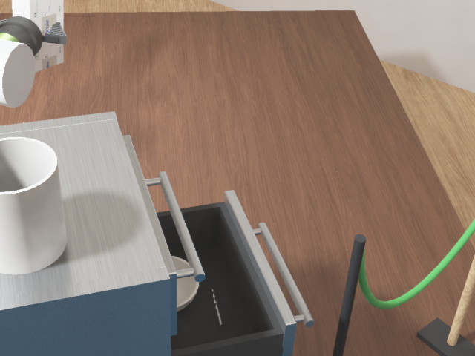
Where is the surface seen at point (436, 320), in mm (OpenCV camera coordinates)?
(343, 246, 1346)

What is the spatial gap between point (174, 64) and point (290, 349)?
1298mm

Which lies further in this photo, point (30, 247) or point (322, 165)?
point (322, 165)

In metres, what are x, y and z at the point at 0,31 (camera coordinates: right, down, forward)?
(-0.380, -0.235, 1.253)

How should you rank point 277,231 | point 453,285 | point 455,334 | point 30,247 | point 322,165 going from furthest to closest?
point 322,165 > point 277,231 > point 453,285 > point 455,334 > point 30,247

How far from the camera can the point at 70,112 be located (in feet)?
5.983

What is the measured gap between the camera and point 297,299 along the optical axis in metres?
0.879

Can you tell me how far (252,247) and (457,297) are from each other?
0.663 meters

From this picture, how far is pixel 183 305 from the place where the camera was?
894mm

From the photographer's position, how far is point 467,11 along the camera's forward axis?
130.87 inches

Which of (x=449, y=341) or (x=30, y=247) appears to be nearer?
(x=30, y=247)

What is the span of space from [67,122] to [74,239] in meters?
0.191

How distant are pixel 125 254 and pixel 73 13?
1650mm

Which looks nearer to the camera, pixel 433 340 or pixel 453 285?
pixel 433 340

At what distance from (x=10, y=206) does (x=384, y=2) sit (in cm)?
313.3

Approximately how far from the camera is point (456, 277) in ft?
4.769

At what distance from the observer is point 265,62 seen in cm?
204.7

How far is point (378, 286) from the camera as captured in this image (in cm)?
142.5

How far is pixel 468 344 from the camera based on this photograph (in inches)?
51.49

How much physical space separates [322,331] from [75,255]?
2.394 feet

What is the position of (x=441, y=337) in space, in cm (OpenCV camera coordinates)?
(34.4, 26.8, 131.8)

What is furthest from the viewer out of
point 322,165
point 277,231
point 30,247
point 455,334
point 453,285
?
point 322,165

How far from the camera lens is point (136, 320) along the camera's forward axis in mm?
695
